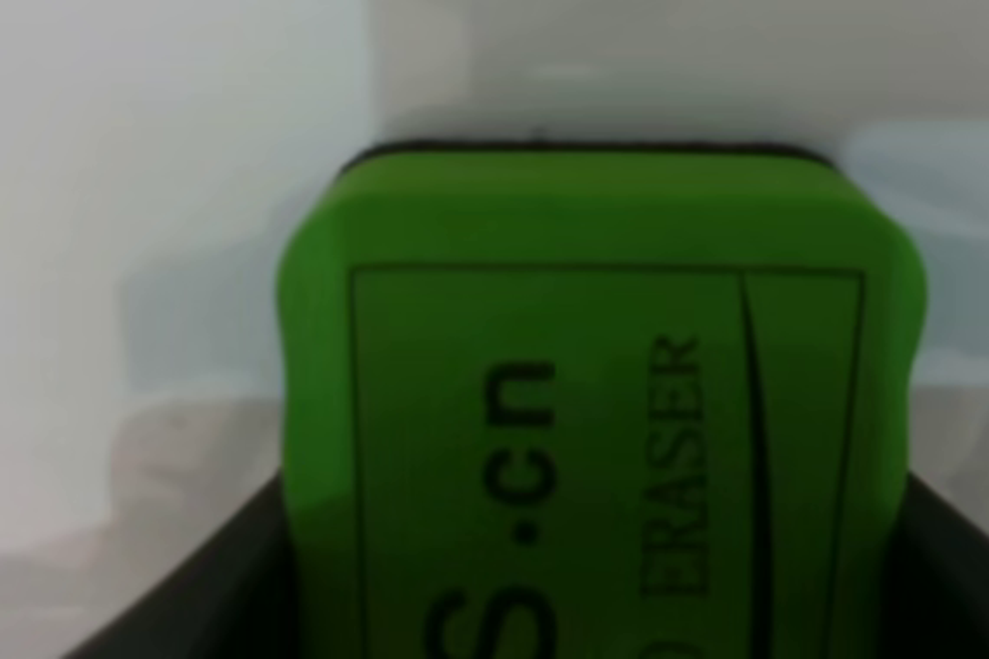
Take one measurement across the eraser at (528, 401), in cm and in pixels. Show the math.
Real span ≈ 5.6 cm
Edges: (287, 401), (908, 401)
Apparent span = 908 - 287 = 621 px
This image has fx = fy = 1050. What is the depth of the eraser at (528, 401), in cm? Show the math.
Depth = focal length · real span / apparent span = 1050 · 5.6 / 621 = 9.5 cm
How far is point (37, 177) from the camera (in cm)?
10.4
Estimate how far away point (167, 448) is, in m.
0.120
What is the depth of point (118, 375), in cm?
11.6
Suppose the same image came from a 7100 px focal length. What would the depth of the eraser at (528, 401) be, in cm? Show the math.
Depth = focal length · real span / apparent span = 7100 · 5.6 / 621 = 64.0 cm
